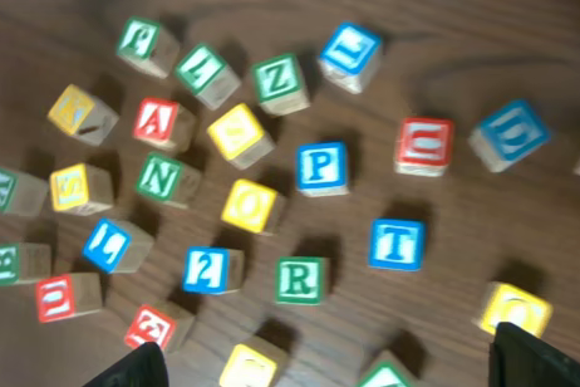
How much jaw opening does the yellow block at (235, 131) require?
3.2 cm
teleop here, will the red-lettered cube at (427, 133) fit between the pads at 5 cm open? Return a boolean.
true
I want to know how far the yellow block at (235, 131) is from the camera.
28.2 cm
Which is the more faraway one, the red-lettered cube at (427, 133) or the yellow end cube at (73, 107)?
the yellow end cube
